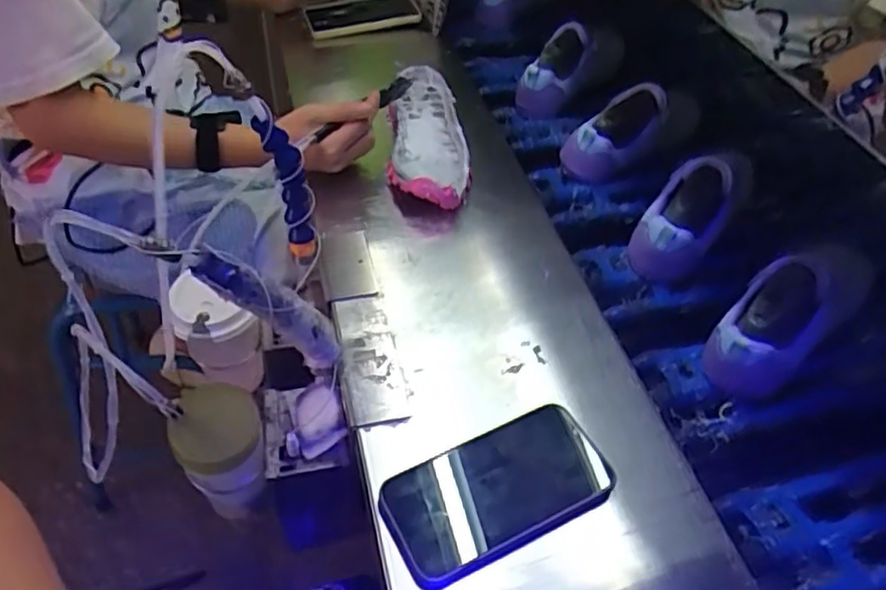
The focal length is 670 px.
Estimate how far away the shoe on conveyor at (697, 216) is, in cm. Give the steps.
Endpoints: (735, 151), (642, 277)
Actual size ≈ 16.0 cm
Size in the image = √((735 − 642)² + (277 − 151)²) = 157 px
Distance = focal length × actual size / size in the image = 670 × 16.0 / 157 = 68.3 cm
